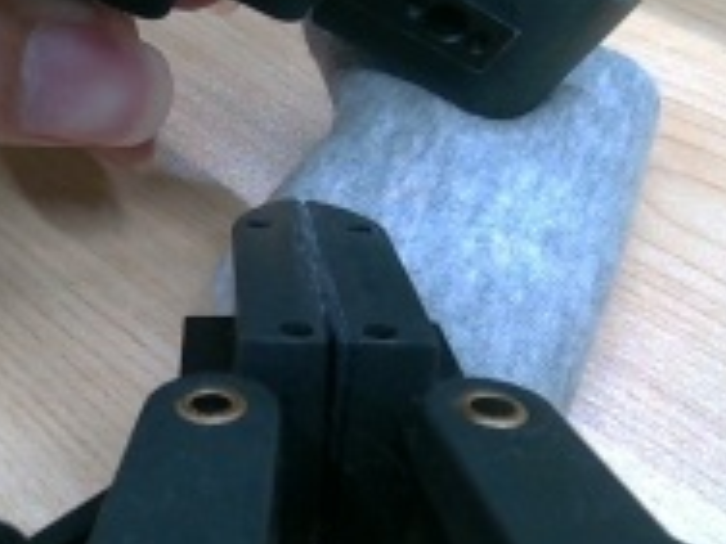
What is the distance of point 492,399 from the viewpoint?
0.238 ft

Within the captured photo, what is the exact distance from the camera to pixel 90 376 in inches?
4.78

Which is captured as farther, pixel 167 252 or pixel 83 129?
pixel 167 252

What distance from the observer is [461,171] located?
0.382 feet

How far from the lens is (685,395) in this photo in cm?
12.8

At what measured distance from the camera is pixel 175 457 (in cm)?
6.2

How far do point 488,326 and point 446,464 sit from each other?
31mm

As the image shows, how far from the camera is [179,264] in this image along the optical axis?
134mm

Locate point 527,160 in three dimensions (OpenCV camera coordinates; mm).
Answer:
(22, -15, 120)

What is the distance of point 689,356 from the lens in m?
0.132

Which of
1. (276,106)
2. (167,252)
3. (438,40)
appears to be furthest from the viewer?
(276,106)

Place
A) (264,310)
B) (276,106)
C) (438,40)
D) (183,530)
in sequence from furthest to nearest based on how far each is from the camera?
(276,106), (438,40), (264,310), (183,530)

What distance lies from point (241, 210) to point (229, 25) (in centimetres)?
4.9

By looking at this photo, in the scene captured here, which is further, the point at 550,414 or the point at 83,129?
the point at 83,129

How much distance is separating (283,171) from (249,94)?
2.1 cm

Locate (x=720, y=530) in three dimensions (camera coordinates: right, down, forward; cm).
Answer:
(4.5, 3.3, 11.7)

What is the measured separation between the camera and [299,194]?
0.103m

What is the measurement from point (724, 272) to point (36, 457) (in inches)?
4.26

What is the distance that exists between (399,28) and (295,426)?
5.8 cm

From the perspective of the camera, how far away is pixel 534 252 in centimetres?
10.3

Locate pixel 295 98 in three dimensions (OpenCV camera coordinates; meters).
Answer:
(-0.013, -0.033, 0.157)

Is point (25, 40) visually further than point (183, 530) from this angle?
Yes

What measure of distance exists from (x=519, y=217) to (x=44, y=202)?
3.12 inches
